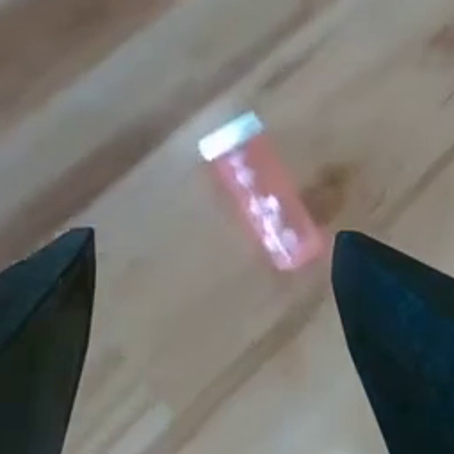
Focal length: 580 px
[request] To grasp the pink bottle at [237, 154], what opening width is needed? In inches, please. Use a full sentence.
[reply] The true width of the pink bottle at [237, 154] is 1.0 in.
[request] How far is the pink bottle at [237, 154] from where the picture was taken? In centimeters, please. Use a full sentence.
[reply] Measured from the camera, the pink bottle at [237, 154] is 25.3 cm away.
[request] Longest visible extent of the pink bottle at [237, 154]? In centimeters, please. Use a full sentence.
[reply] From one end to the other, the pink bottle at [237, 154] is roughly 7.0 cm.
